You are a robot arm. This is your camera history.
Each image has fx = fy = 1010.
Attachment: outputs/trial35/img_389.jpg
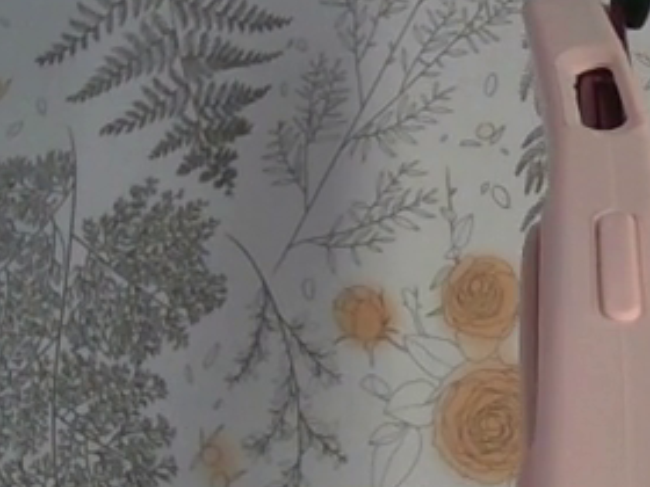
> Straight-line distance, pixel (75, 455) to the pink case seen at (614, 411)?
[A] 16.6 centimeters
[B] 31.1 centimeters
B
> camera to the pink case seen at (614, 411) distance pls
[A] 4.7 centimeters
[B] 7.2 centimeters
B
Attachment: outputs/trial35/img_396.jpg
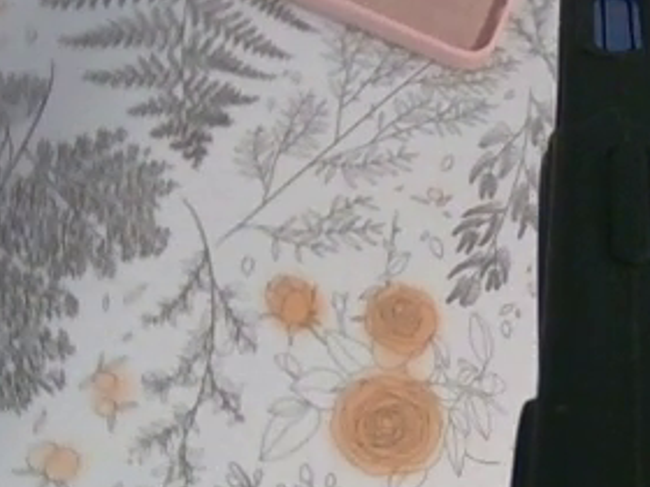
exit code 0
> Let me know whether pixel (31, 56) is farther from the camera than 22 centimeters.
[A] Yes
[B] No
A
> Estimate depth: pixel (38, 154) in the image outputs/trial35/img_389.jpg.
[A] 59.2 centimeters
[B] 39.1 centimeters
B
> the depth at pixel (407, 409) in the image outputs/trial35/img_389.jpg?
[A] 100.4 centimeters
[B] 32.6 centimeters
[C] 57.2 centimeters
B
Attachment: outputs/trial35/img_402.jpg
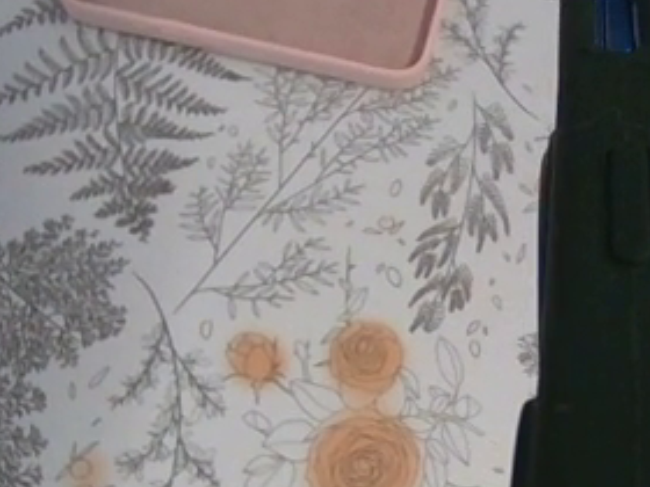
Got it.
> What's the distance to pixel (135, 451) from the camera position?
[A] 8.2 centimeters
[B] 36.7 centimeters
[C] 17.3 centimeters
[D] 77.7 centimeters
B
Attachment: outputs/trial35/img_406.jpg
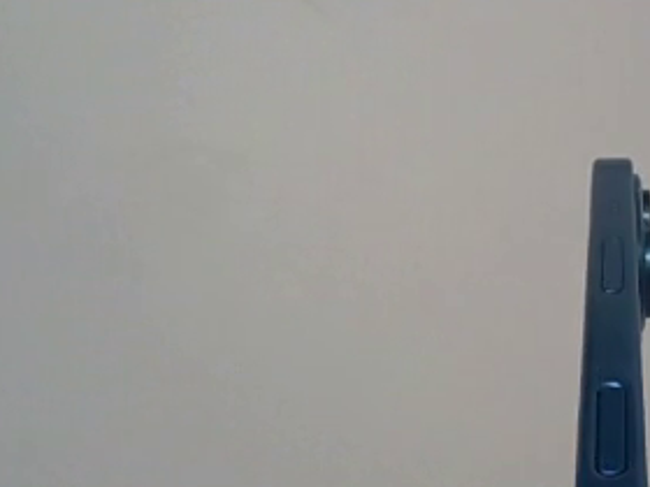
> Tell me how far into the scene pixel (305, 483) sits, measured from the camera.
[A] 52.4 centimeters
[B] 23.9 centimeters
A
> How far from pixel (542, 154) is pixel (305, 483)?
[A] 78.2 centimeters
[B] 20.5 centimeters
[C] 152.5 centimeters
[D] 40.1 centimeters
B
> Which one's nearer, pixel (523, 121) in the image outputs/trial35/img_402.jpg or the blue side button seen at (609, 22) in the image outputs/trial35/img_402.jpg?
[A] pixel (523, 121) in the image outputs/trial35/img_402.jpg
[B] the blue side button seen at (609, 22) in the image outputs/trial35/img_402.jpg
B
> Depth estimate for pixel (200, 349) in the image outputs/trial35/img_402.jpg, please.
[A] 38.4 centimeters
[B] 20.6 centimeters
A
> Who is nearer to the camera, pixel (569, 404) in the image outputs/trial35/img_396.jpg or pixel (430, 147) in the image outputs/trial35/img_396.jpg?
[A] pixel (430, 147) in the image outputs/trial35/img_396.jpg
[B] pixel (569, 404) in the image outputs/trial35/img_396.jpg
B
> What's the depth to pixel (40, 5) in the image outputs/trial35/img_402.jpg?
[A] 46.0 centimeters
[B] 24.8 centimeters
A
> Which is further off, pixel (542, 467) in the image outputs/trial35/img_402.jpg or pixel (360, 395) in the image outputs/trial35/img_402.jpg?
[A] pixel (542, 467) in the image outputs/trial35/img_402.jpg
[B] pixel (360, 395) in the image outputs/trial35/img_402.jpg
B
